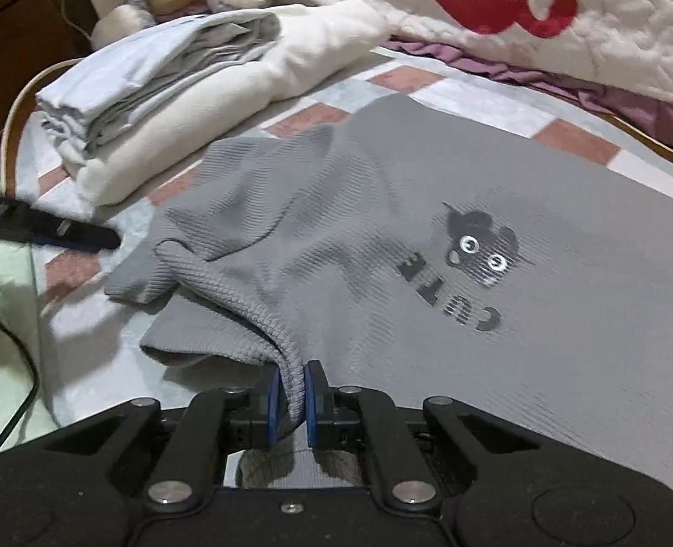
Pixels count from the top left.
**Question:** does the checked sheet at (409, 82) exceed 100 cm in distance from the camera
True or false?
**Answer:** false

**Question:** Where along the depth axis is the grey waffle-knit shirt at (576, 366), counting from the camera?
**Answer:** ~15.5 cm

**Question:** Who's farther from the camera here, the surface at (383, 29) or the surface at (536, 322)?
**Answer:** the surface at (383, 29)

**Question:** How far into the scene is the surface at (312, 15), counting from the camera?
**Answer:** ~41.7 cm

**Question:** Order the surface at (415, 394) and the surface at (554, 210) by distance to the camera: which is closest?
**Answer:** the surface at (415, 394)

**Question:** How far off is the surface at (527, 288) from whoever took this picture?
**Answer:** ~18.3 cm

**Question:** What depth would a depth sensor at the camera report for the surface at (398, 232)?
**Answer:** ~20.4 cm

